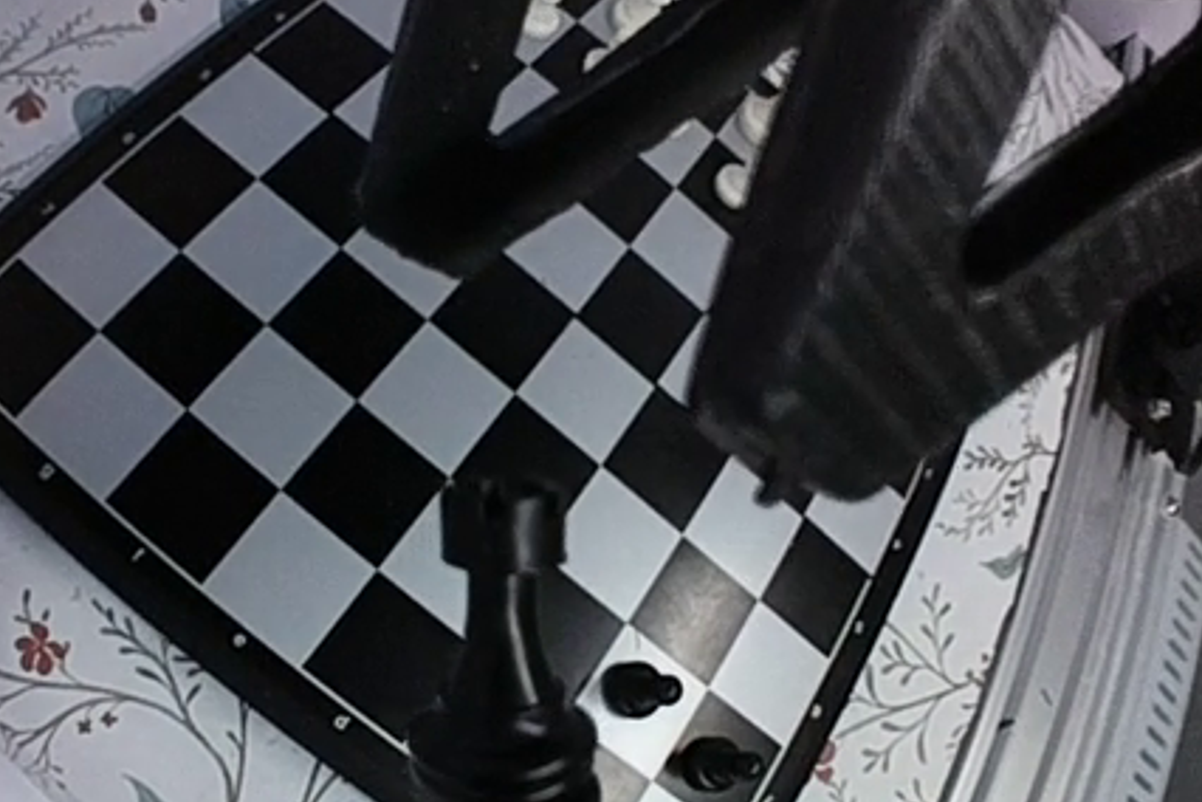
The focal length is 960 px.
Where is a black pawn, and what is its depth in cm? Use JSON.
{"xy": [636, 690], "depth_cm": 24.6}
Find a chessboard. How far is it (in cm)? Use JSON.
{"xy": [227, 396], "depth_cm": 23.9}
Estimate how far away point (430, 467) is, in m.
0.252
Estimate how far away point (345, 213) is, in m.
0.265
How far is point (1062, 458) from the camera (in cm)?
36.5
